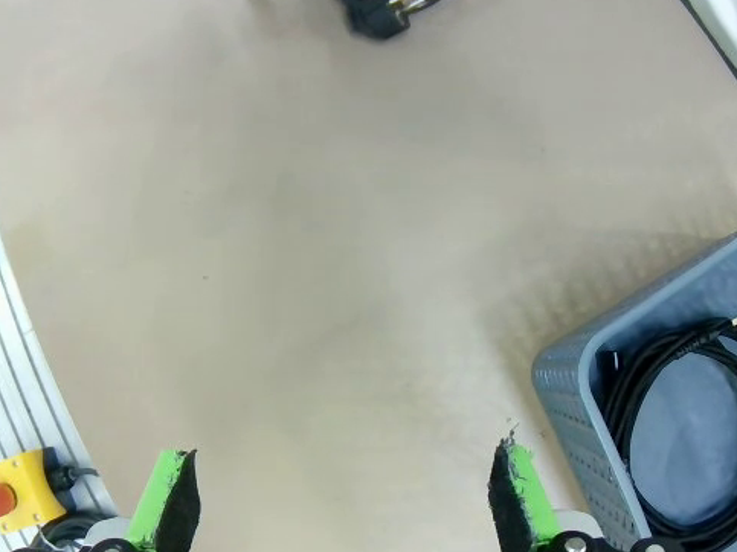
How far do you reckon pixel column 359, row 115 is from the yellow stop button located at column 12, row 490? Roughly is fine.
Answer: roughly 47 cm
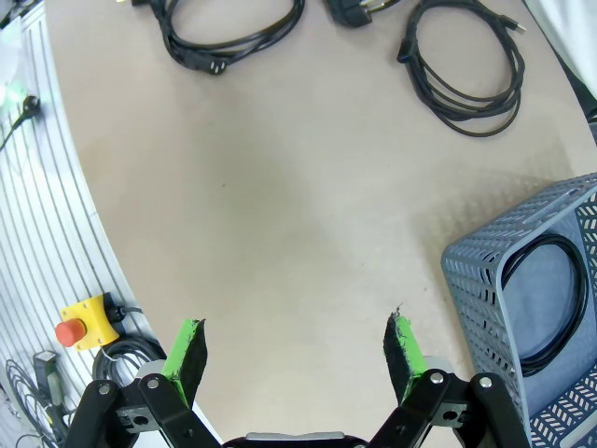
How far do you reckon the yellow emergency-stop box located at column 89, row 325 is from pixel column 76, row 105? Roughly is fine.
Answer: roughly 31 cm
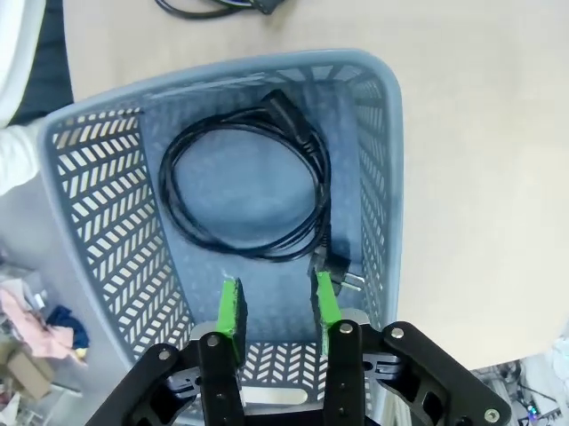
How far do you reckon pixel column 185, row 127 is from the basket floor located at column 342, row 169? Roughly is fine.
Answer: roughly 15 cm
